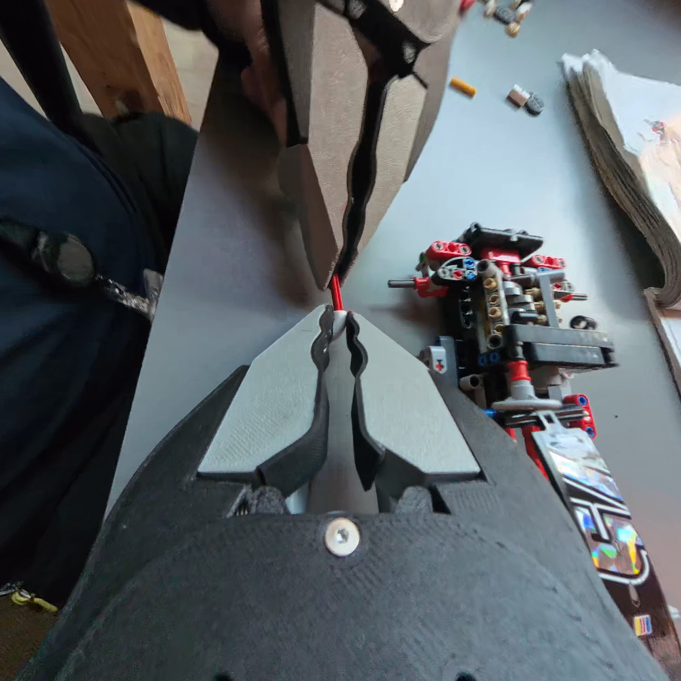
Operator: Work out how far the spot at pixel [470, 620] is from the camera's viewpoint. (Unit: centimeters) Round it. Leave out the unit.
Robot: 4
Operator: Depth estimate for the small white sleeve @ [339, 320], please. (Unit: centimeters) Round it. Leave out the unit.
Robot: 14
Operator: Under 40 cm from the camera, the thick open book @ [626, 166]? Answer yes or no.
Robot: yes
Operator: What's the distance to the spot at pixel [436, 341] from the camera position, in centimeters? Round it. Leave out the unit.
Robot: 16
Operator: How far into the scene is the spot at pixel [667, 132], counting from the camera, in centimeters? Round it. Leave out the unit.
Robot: 26
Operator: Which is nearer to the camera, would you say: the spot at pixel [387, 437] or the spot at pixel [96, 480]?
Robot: spot at pixel [387, 437]
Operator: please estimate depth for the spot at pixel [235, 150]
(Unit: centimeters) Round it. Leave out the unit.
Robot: 18
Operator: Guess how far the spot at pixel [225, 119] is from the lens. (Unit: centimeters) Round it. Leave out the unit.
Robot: 19
